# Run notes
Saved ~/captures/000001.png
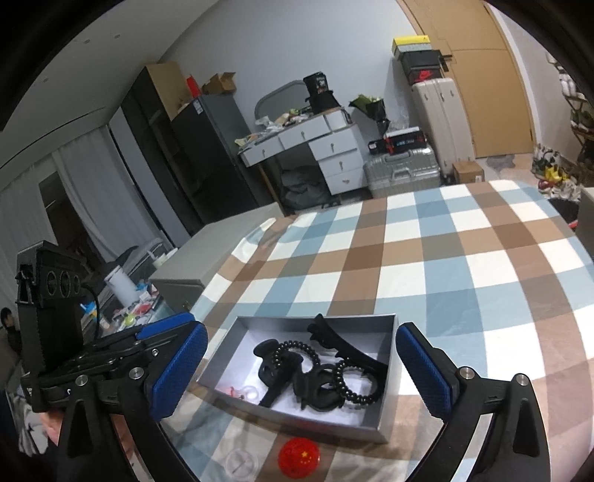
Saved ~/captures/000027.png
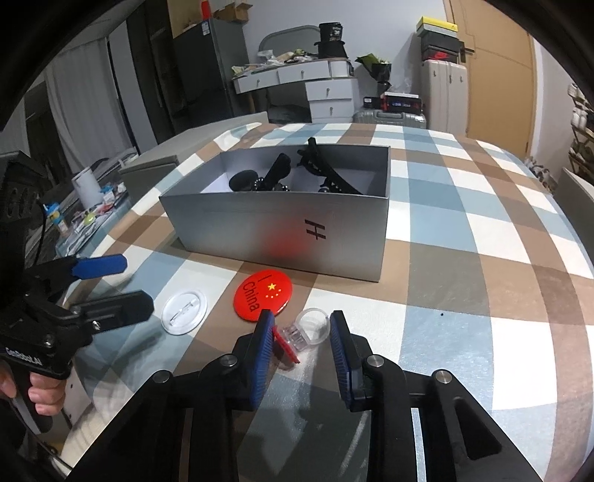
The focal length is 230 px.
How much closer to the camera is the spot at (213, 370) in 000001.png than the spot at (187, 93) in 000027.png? 1333 mm
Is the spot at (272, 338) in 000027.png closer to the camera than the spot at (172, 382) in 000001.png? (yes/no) no
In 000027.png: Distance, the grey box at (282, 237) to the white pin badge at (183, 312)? 93 mm
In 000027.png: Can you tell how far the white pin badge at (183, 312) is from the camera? 153 mm
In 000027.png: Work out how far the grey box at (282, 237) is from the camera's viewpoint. 151 mm
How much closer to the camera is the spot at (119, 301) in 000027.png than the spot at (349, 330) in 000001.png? 111 mm
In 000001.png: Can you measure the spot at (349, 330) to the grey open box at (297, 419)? 96 mm
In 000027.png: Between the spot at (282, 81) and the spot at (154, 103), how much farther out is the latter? 424 mm
